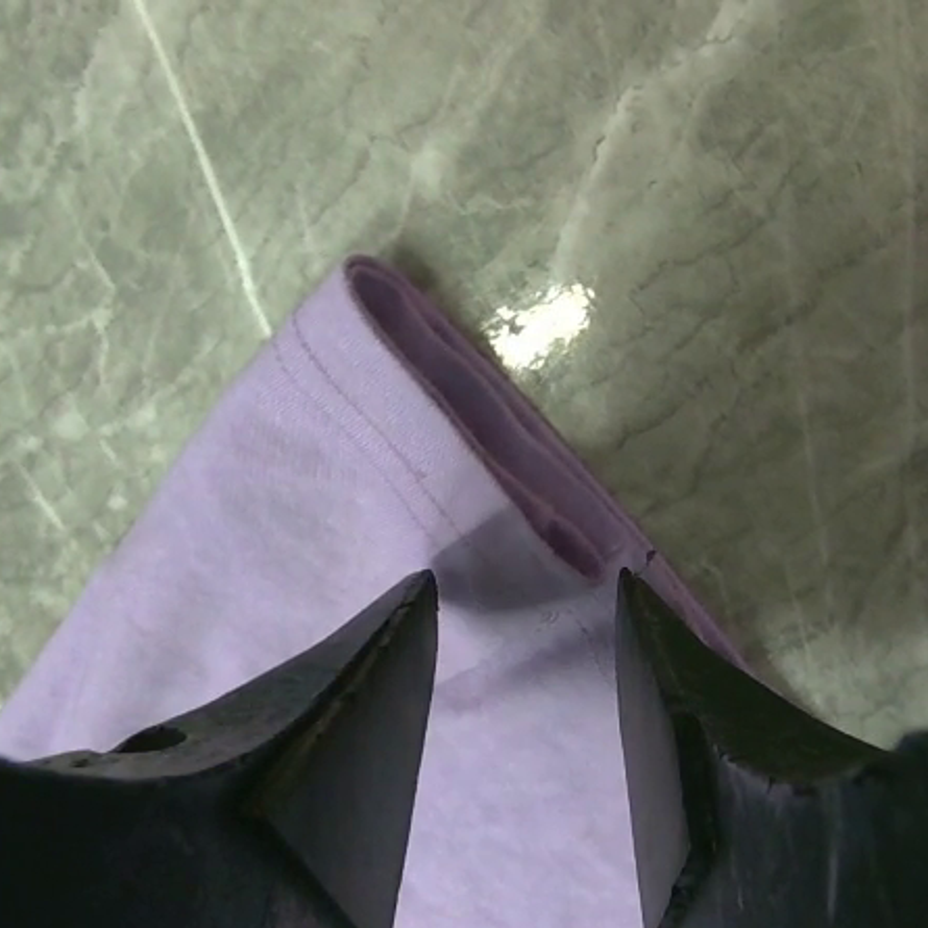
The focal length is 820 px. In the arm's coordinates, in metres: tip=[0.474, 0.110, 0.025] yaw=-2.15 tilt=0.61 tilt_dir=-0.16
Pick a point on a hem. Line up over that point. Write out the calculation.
Hem: at (495, 418)
Spot straight below the gripper: (528, 591)
Gap right in the picture ≈ -0.006 m
Gap up in the picture ≈ 0.032 m
Picture right, in the arm's axes = (cos(yaw), sin(yaw)) = (cos(-2.15), sin(-2.15)) = (-0.547, -0.837)
Picture up, in the arm's axes = (-sin(yaw), cos(yaw)) = (0.837, -0.547)
Move = gap right · picture right + gap up · picture up = -0.006 · (-0.547, -0.837) + 0.032 · (0.837, -0.547) = (0.030, -0.012) m
Goal = tip + move = (0.474, 0.110) + (0.030, -0.012) = (0.504, 0.098) m
Distance to move = √(0.030² + (-0.012)²) = 0.032 m
Lined up to begin with (within 0.02 m)? 0.032 ≥ 0.02, so no
